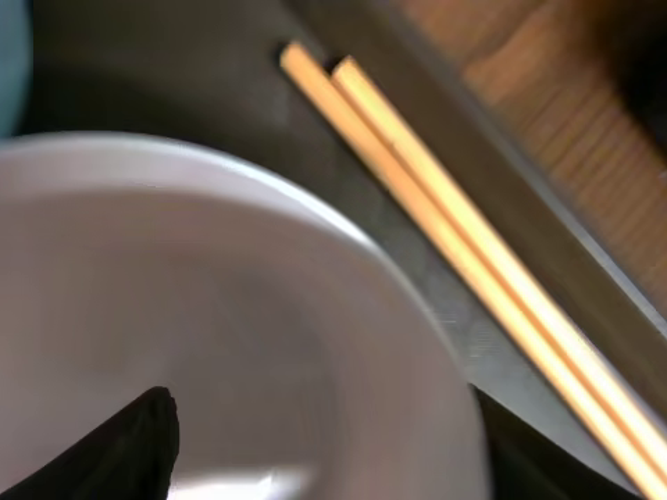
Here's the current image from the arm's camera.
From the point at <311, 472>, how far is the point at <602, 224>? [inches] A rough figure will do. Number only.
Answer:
4
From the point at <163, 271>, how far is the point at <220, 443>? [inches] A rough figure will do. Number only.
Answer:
2
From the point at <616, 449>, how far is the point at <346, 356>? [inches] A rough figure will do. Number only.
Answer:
3
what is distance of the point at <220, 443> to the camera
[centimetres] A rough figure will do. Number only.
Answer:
11
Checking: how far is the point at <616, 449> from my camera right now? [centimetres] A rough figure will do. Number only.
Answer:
13
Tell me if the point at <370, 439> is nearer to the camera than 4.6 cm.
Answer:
no
